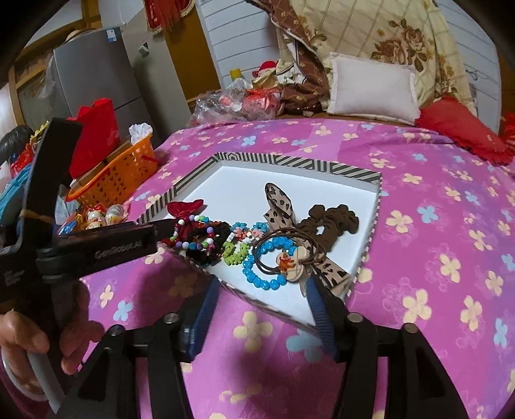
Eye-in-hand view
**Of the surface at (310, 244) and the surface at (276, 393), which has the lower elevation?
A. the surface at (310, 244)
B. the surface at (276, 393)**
B. the surface at (276, 393)

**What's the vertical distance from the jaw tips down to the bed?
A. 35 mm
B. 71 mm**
B. 71 mm

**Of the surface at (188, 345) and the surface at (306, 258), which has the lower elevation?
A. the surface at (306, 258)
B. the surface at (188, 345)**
A. the surface at (306, 258)

